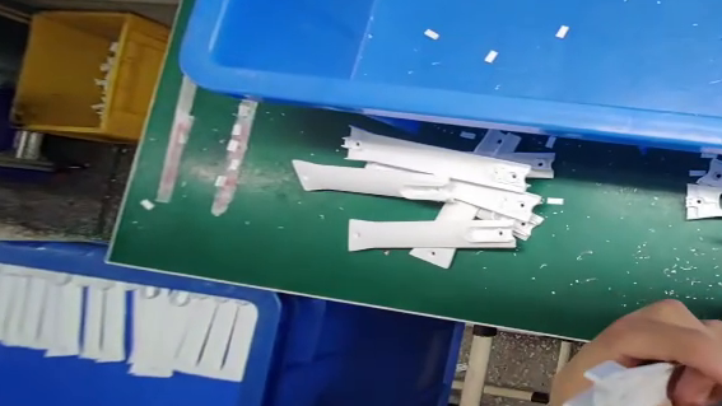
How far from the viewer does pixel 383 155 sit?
0.270 m

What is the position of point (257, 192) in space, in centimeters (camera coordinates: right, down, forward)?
(-5.8, -0.9, 35.6)

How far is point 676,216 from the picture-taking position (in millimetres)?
179

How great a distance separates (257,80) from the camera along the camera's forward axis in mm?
243

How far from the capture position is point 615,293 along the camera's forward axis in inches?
7.70

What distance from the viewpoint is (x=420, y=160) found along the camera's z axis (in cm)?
25.4

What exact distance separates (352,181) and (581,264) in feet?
0.488

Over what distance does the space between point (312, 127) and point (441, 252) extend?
0.470 ft

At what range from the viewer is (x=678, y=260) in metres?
0.175

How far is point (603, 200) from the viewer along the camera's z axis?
206 millimetres

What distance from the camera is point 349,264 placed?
305mm

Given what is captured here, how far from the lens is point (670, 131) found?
0.411ft

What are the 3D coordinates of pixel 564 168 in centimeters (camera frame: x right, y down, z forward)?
(10.0, -2.9, 22.3)

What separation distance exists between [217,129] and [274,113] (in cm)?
4.3

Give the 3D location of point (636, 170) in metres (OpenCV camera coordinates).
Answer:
(0.132, -0.027, 0.197)
